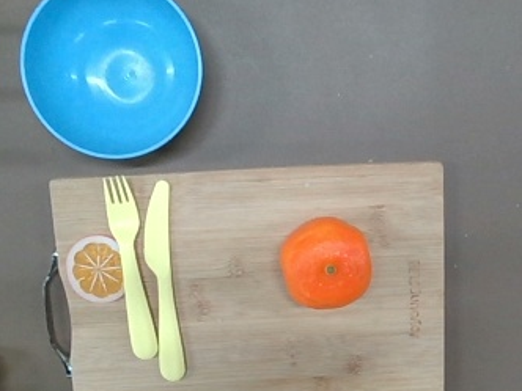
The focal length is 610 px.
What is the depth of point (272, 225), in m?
0.517
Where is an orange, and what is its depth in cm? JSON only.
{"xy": [324, 258], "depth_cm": 46.2}
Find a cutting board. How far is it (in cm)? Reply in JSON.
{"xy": [275, 368], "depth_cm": 53.8}
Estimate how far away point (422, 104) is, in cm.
51.8
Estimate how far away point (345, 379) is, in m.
0.542
